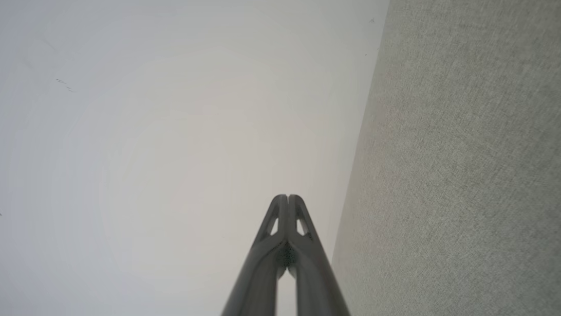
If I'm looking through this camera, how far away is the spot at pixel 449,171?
approx. 17.7 centimetres

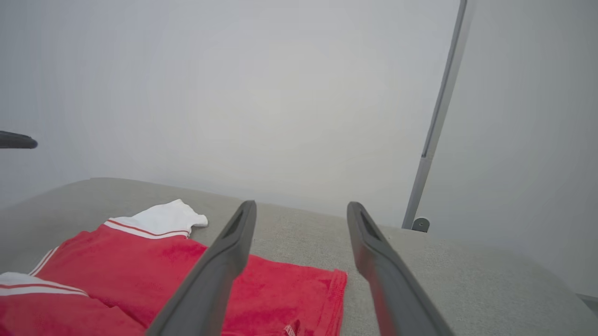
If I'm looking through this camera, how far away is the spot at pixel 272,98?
approx. 59.0 centimetres

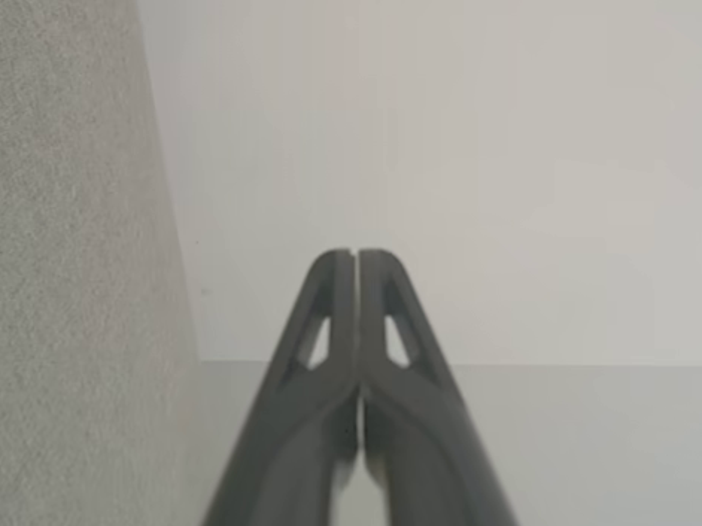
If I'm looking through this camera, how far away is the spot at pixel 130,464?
approx. 40.7 centimetres

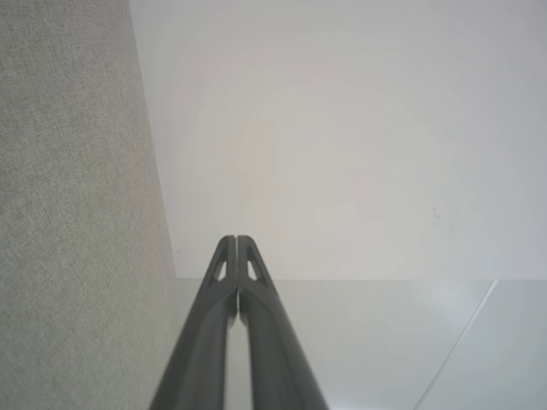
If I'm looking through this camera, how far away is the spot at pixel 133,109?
approx. 32.0 centimetres

